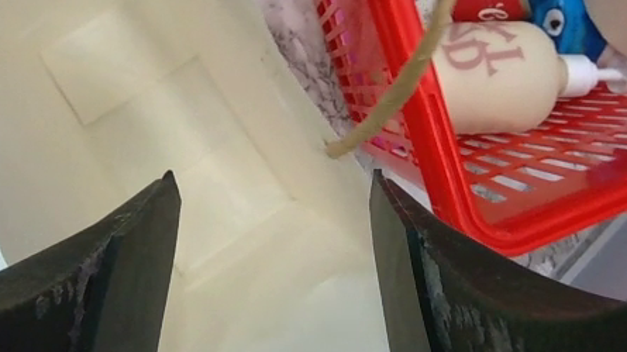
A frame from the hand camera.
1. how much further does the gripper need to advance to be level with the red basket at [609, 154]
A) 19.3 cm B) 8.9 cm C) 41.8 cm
B
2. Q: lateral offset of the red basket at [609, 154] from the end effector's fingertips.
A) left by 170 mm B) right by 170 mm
B
